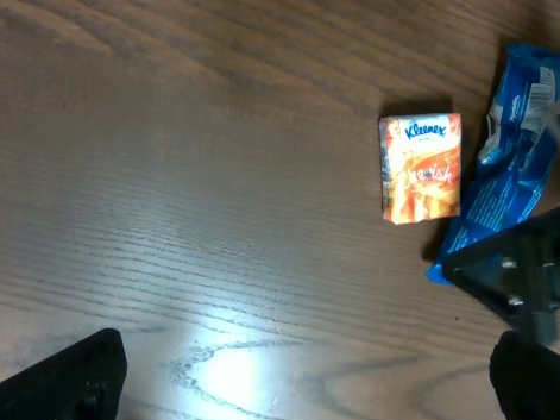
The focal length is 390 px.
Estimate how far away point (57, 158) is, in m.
0.25
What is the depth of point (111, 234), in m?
0.26
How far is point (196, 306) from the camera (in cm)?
28.6
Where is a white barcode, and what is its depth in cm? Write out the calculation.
Pixel: (539, 100)
Edges: (532, 130), (544, 83)
Size in pixels = √((544 - 532)² + (130 - 83)²) = 49 px
Physical size ≈ 3.3 cm
Distance from the camera = focal length · physical size / size in pixels = 390 · 3.3 / 49 = 26.3 cm
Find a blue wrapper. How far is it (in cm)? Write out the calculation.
Pixel: (515, 156)
Edges: (476, 159), (545, 183)
Size in pixels = √((545 - 476)² + (183 - 159)²) = 73 px
Physical size ≈ 5.3 cm
Distance from the camera = focal length · physical size / size in pixels = 390 · 5.3 / 73 = 28.3 cm
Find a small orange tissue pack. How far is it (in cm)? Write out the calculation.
Pixel: (420, 138)
Edges: (419, 116), (424, 219)
Size in pixels = √((424 - 419)² + (219 - 116)²) = 103 px
Physical size ≈ 7.2 cm
Distance from the camera = focal length · physical size / size in pixels = 390 · 7.2 / 103 = 27.3 cm
